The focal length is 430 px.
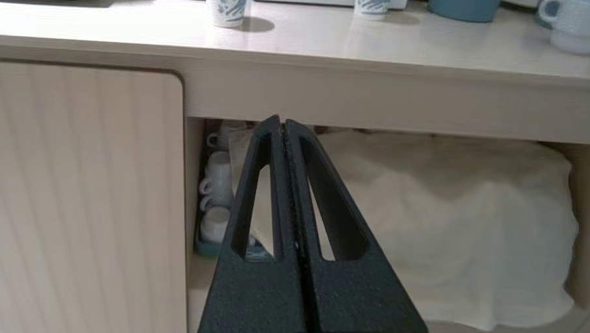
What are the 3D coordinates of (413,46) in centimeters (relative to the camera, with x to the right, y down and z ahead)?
(16.9, -17.4, 63.2)

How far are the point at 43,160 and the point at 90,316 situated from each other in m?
0.381

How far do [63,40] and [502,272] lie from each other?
0.882 meters

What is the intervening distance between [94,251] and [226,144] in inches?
13.34

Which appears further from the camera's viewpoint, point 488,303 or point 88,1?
point 488,303

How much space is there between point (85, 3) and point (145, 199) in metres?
0.322

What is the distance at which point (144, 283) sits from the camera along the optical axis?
2.536 ft

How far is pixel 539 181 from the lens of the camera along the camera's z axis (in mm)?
928

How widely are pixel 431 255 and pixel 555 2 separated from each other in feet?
1.613

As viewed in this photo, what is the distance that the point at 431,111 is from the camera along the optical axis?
62.2 cm

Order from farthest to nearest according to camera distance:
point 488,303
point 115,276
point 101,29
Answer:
1. point 488,303
2. point 115,276
3. point 101,29

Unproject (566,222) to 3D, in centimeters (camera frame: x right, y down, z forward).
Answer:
(54.5, 11.2, 93.3)

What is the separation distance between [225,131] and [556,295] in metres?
0.746

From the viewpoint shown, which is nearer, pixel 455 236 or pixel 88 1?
pixel 88 1

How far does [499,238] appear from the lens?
0.886 meters

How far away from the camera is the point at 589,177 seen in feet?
3.083

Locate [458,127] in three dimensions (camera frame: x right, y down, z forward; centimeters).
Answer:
(23.3, -5.7, 64.3)

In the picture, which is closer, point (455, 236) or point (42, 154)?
point (42, 154)

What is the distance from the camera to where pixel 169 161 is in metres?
0.619

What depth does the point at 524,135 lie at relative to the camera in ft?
2.177

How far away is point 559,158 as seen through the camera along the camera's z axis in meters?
0.978

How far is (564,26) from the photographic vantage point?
0.671 m

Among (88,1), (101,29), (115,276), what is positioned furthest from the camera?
(115,276)
